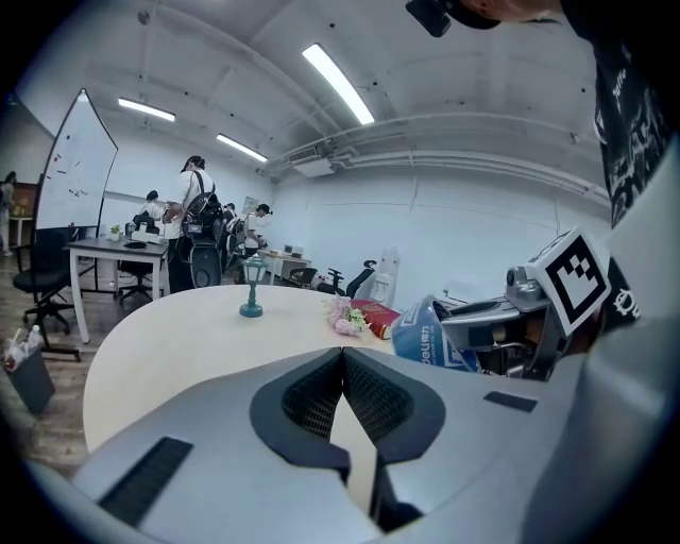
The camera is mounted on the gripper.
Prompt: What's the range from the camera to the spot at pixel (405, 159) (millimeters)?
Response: The camera sees the spot at pixel (405, 159) at a depth of 2363 millimeters.

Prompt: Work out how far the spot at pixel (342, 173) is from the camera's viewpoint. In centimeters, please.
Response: The spot at pixel (342, 173) has a depth from the camera of 364.0 centimeters.

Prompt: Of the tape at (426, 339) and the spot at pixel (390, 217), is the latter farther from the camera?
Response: yes

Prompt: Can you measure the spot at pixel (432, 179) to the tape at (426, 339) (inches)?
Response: Between the spot at pixel (432, 179) and the tape at (426, 339), the distance is 134.2 inches.

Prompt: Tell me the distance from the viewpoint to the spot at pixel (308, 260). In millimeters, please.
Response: The z-distance from the camera to the spot at pixel (308, 260) is 3895 millimeters.

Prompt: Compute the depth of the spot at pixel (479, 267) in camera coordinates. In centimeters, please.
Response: The distance between the lens and the spot at pixel (479, 267) is 204.8 centimeters.

